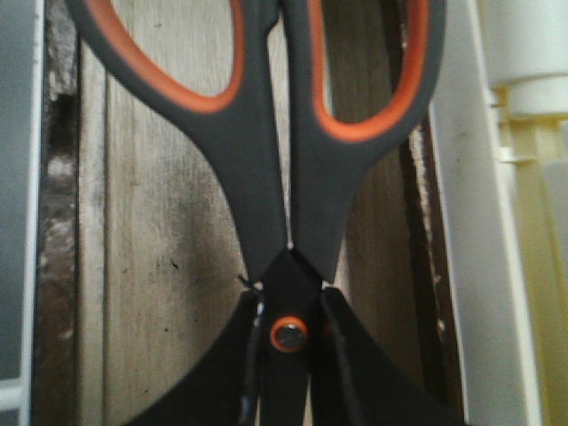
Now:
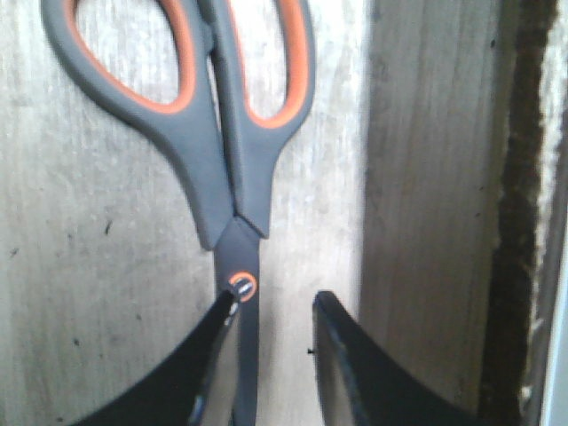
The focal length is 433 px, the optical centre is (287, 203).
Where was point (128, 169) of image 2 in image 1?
[191, 221]
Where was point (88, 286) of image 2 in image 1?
[167, 294]
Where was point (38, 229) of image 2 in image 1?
[140, 256]
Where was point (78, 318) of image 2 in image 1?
[161, 316]
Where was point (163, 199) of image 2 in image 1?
[211, 240]
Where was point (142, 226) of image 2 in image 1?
[199, 257]
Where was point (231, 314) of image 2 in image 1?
on the gripper
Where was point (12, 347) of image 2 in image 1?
[122, 333]
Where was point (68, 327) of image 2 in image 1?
[155, 322]
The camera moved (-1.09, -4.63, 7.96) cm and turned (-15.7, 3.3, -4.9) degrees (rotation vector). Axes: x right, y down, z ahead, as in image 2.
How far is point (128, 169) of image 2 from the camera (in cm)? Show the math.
In image 1: (191, 221)
Lens distortion: small
Corrected for the turn = (191, 221) rotated by (15.7, -3.3, 4.9) degrees = (165, 90)
Parallax in y = 90 − 169 = -79 px
Pixels from centre = 90 − 203 = -113 px
Depth = (focal length × move down − pixels from centre × move ahead) / parallax = (433 × (-4.63) − (-113) × 7.96) / (-79) = (-2004.79 − (-899.48)) / (-79) = -1105.31 / (-79) = 14.0 cm
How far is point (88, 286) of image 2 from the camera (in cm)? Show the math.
In image 1: (167, 294)
Lens distortion: small
Corrected for the turn = (167, 294) rotated by (15.7, -3.3, 4.9) degrees = (139, 163)
Parallax in y = 163 − 286 = -123 px
Pixels from centre = 163 − 203 = -40 px
Depth = (focal length × move down − pixels from centre × move ahead) / parallax = (433 × (-4.63) − (-40) × 7.96) / (-123) = (-2004.79 − (-318.4)) / (-123) = -1686.39 / (-123) = 13.7 cm
